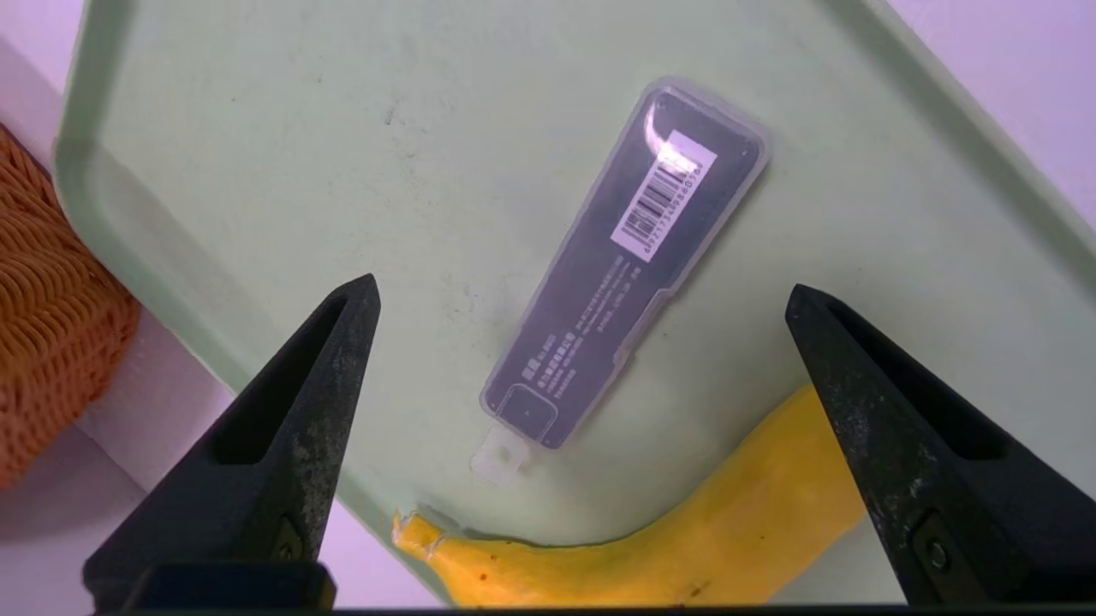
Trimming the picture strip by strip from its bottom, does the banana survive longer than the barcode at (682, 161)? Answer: no
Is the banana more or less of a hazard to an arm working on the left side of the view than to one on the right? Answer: less
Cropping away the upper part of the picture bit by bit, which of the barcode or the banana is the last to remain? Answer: the banana
